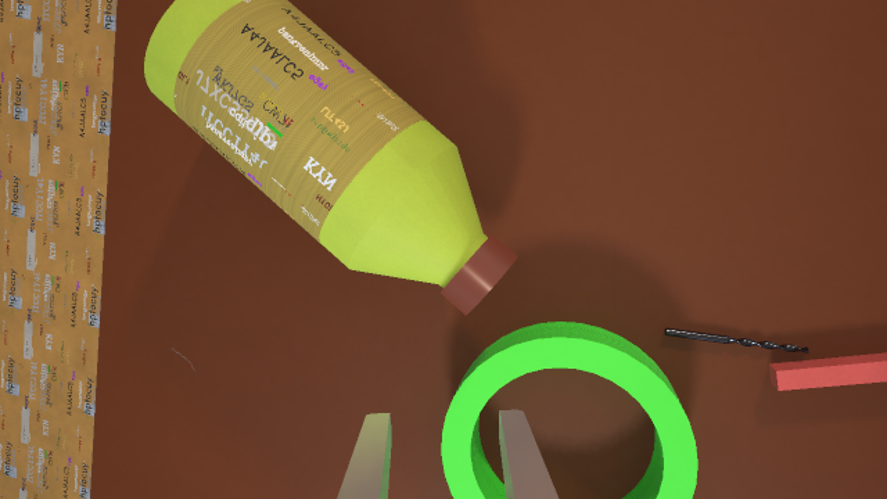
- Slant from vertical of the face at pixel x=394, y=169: 62 degrees
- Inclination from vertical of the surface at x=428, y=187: 43 degrees
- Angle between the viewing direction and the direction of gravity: 14 degrees
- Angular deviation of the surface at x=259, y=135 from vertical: 77 degrees
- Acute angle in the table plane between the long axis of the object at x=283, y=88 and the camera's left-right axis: 40 degrees
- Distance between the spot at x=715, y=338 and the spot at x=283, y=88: 19.2 cm
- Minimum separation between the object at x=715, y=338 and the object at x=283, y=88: 7.1 cm
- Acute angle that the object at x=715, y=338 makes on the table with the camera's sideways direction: 5 degrees
